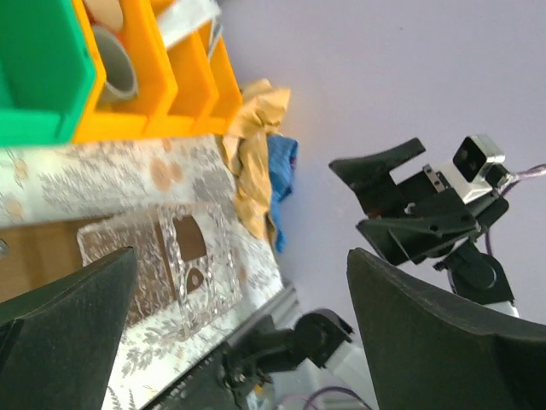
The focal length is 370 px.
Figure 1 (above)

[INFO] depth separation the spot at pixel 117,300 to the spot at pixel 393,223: 258 mm
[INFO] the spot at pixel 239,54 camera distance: 894 mm
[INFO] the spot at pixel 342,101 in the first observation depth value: 834 mm
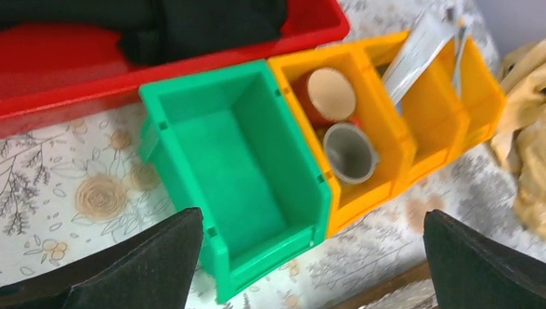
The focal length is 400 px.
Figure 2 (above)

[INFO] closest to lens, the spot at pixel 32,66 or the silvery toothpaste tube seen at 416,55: the spot at pixel 32,66
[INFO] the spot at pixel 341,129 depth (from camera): 424 mm
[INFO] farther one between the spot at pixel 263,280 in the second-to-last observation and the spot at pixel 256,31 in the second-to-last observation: the spot at pixel 256,31 in the second-to-last observation
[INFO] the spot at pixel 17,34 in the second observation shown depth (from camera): 366 mm
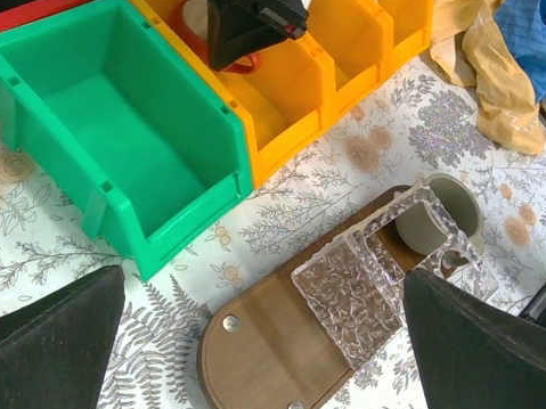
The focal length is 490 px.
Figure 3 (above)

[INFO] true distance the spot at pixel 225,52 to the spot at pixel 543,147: 488 mm
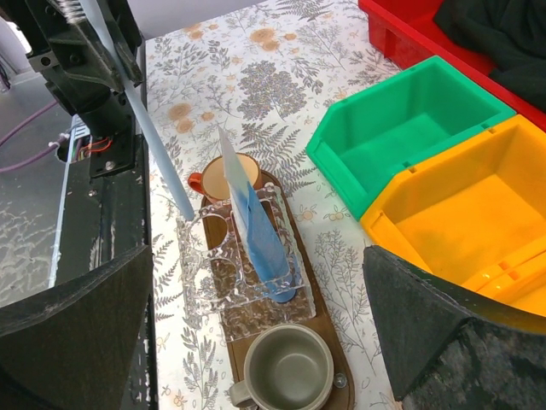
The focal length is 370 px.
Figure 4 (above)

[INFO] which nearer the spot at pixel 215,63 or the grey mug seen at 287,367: the grey mug seen at 287,367
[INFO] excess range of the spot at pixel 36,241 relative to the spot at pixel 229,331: 146 mm
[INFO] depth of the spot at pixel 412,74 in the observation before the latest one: 632 mm
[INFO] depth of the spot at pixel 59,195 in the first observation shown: 292 mm
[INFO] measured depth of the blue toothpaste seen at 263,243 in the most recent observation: 246 mm
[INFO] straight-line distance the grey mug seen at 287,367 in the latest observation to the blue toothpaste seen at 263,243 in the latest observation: 131 mm
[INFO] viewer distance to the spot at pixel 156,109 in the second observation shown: 314 mm
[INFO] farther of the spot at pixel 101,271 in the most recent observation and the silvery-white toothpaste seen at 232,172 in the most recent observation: the silvery-white toothpaste seen at 232,172 in the most recent observation
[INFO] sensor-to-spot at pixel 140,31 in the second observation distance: 380 mm
